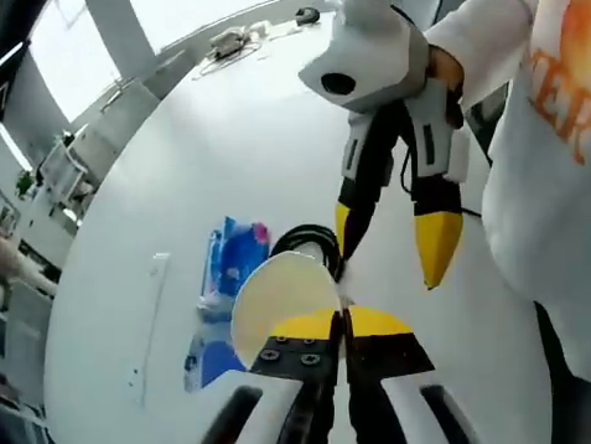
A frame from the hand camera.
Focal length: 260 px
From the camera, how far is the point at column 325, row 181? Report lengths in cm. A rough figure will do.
42 centimeters
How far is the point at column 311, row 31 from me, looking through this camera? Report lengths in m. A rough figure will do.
1.00 meters
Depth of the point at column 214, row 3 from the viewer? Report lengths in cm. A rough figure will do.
160 centimeters
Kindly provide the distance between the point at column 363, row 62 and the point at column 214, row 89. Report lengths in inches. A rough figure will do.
36 inches
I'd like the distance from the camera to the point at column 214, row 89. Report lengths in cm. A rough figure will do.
88 centimeters
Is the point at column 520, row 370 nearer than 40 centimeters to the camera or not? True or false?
True
